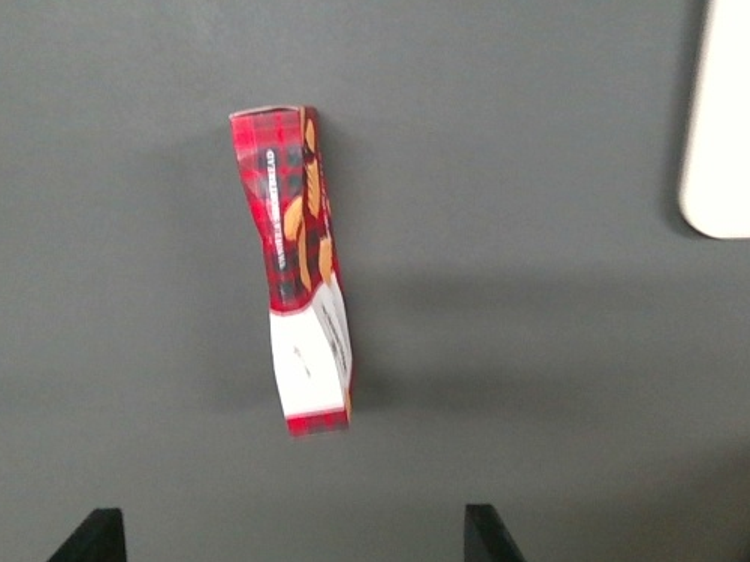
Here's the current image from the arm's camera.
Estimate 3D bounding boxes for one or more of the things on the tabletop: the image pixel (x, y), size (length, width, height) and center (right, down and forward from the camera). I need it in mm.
1. red snack box: [280, 164], [204, 48, 110], [-50, -13, 408] mm

